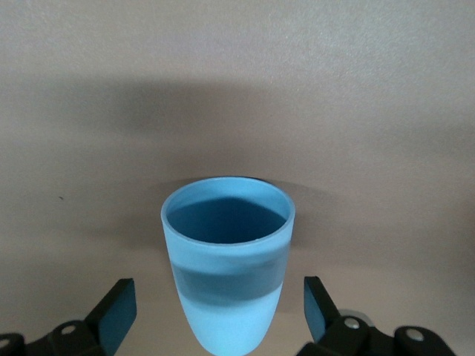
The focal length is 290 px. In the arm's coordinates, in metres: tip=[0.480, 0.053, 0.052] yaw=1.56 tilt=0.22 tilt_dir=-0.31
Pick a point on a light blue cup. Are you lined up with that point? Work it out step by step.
Light blue cup: at (228, 225)
Where the gripper would land: (221, 279)
Gap right in the picture ≈ -0.001 m
Gap up in the picture ≈ 0.006 m
Picture right, in the arm's axes = (cos(yaw), sin(yaw)) = (cos(1.56), sin(1.56)) = (0.011, 1.000)
Picture up, in the arm's axes = (-sin(yaw), cos(yaw)) = (-1.000, 0.011)
Move = gap right · picture right + gap up · picture up = -0.001 · (0.011, 1.000) + 0.006 · (-1.000, 0.011) = (-0.006, -0.001) m
Goal = tip + move = (0.480, 0.053) + (-0.006, -0.001) = (0.474, 0.052) m
Length of the move = √((-0.006)² + (-0.001)²) = 0.006 m
Lined up (within 0.02 m)? 0.006 < 0.02, so yes
